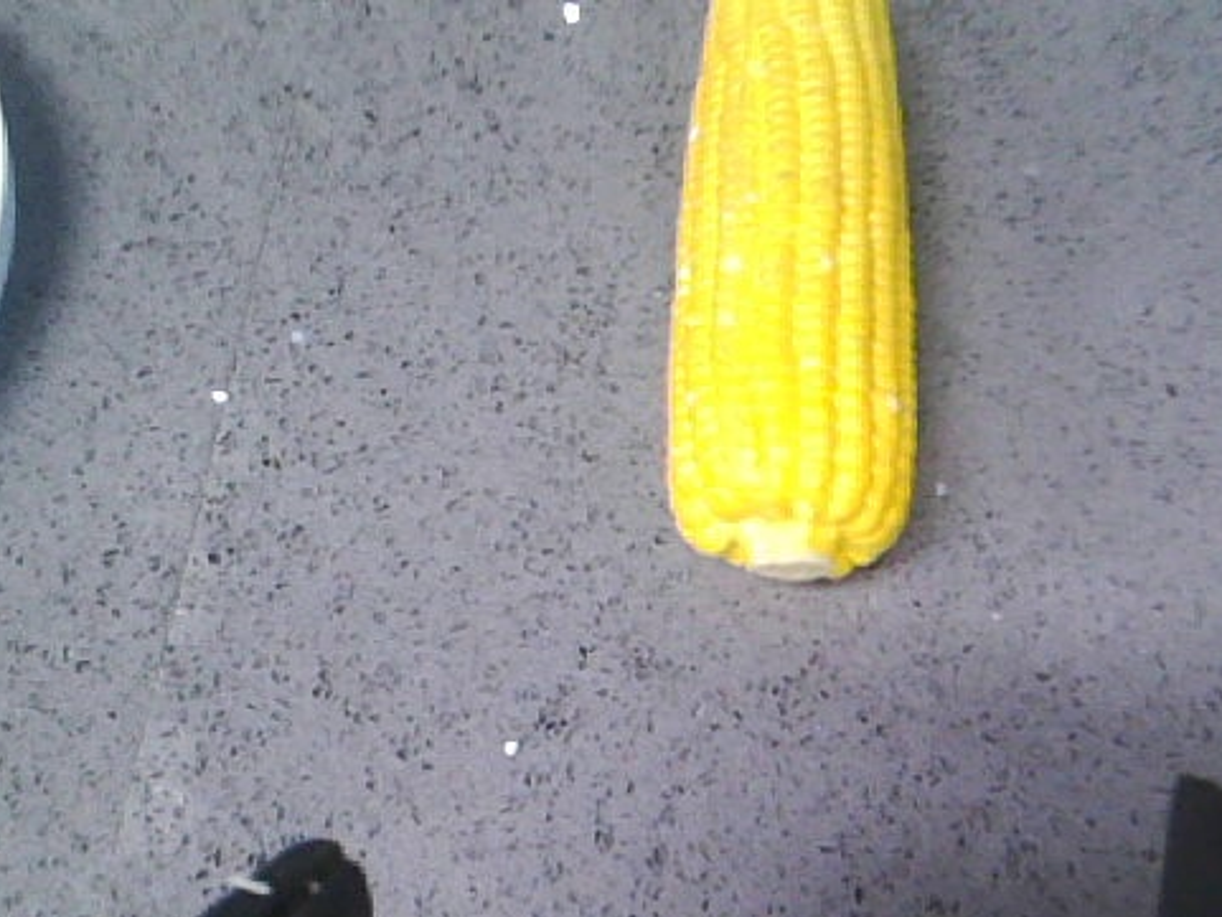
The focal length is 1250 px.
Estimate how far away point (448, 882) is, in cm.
25.3
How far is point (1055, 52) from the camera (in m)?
0.319
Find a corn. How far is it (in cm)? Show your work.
Position in the image: (791, 331)
Edges: (677, 289), (910, 289)
Size in pixels = 910 − 677 = 233 px
Actual size ≈ 4.8 cm
Depth = focal length × actual size ÷ size in pixels = 1250 × 4.8 ÷ 233 = 25.8 cm
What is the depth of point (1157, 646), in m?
0.270
